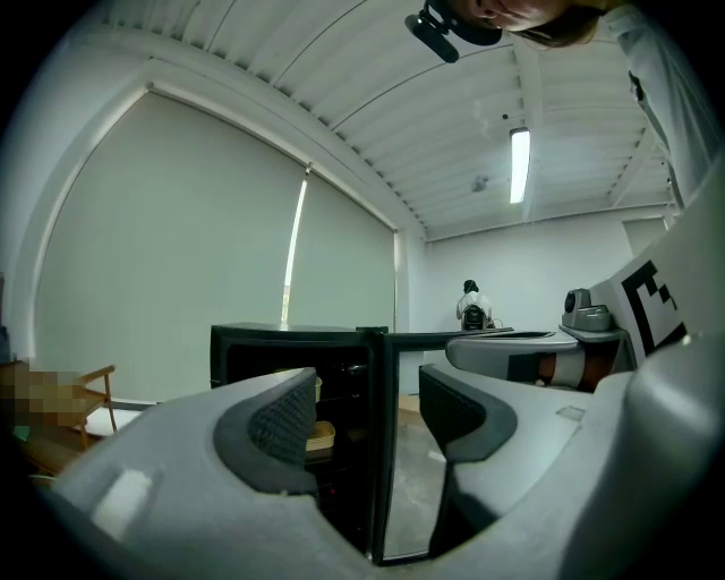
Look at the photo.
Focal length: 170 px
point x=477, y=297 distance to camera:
2.16 m
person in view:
yes
